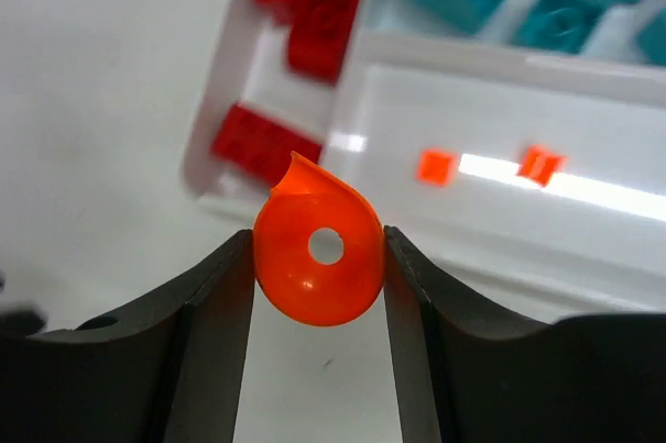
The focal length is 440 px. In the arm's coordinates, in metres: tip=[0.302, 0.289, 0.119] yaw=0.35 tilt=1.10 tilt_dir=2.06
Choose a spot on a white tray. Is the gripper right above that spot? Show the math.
White tray: pixel (596, 245)
Going straight down, the gripper lands at: (320, 238)
Error right in the picture ≈ 0.110 m
Error up in the picture ≈ 0.000 m
Picture right, in the arm's axes = (cos(yaw), sin(yaw)) = (cos(0.35), sin(0.35)) = (0.939, 0.343)
Picture up, in the arm's axes = (-sin(yaw), cos(yaw)) = (-0.343, 0.939)
Move = error right · picture right + error up · picture up = 0.110 · (0.939, 0.343) + 0.000 · (-0.343, 0.939) = (0.103, 0.038) m
Target = tip + move = (0.302, 0.289) + (0.103, 0.038) = (0.405, 0.327) m
Distance to move = √(0.103² + 0.038²) = 0.110 m
Lined up (within 0.02 m)? 0.110 ≥ 0.02, so no
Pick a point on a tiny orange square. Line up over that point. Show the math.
Tiny orange square: pixel (435, 170)
Going straight down, the gripper lands at: (320, 238)
Error right in the picture ≈ 0.035 m
Error up in the picture ≈ 0.041 m
Picture right, in the arm's axes = (cos(yaw), sin(yaw)) = (cos(0.35), sin(0.35)) = (0.939, 0.343)
Picture up, in the arm's axes = (-sin(yaw), cos(yaw)) = (-0.343, 0.939)
Move = error right · picture right + error up · picture up = 0.035 · (0.939, 0.343) + 0.041 · (-0.343, 0.939) = (0.019, 0.051) m
Target = tip + move = (0.302, 0.289) + (0.019, 0.051) = (0.321, 0.340) m
Distance to move = √(0.019² + 0.051²) = 0.054 m
Lined up before the move (within 0.02 m)? 0.054 ≥ 0.02, so no
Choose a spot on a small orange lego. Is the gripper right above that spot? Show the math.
Small orange lego: pixel (539, 165)
Going straight down, the gripper lands at: (320, 238)
Error right in the picture ≈ 0.088 m
Error up in the picture ≈ 0.041 m
Picture right, in the arm's axes = (cos(yaw), sin(yaw)) = (cos(0.35), sin(0.35)) = (0.939, 0.343)
Picture up, in the arm's axes = (-sin(yaw), cos(yaw)) = (-0.343, 0.939)
Move = error right · picture right + error up · picture up = 0.088 · (0.939, 0.343) + 0.041 · (-0.343, 0.939) = (0.069, 0.069) m
Target = tip + move = (0.302, 0.289) + (0.069, 0.069) = (0.371, 0.358) m
Distance to move = √(0.069² + 0.069²) = 0.098 m
Lined up (within 0.02 m)? 0.098 ≥ 0.02, so no
